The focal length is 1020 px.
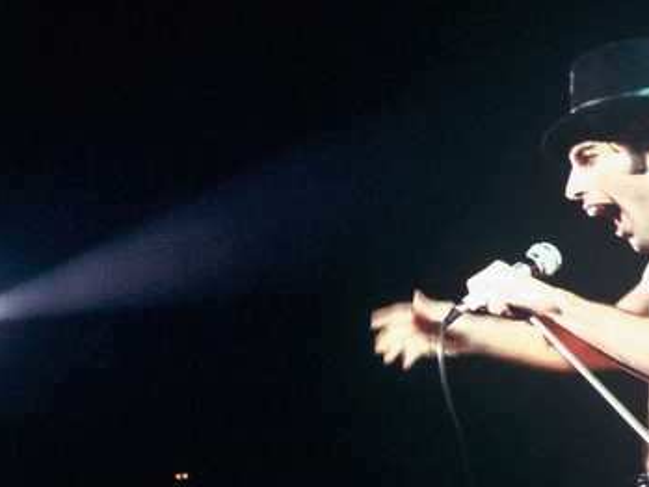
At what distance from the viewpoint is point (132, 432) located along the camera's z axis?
8.23 m

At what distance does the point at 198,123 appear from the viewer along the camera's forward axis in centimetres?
659

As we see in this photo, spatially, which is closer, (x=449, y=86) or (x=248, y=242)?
(x=449, y=86)

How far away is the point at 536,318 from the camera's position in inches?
102

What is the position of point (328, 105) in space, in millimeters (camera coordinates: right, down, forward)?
(14, -829, 6309)

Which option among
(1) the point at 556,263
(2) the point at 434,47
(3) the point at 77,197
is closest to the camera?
(1) the point at 556,263

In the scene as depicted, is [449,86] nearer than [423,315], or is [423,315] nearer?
[423,315]

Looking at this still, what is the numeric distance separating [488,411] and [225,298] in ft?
7.01

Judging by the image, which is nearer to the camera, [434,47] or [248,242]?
[434,47]

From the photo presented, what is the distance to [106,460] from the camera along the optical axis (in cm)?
794

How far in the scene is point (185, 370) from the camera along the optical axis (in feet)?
26.8

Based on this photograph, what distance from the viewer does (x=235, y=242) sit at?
24.2ft

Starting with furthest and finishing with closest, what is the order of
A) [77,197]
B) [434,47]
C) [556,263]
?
[77,197] → [434,47] → [556,263]

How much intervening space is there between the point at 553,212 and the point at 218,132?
85.0 inches

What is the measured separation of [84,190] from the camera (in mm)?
7017

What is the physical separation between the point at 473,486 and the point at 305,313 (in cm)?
488

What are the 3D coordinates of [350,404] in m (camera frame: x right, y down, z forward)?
(0.21, 1.32, 8.40)

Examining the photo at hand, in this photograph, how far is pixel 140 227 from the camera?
7.33 metres

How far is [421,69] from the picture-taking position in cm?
597

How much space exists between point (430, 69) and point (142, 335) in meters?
3.36

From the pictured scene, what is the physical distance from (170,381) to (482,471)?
8.38ft

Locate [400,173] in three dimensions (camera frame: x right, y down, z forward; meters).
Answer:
(0.46, -0.42, 6.45)

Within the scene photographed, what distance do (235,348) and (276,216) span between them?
1470mm
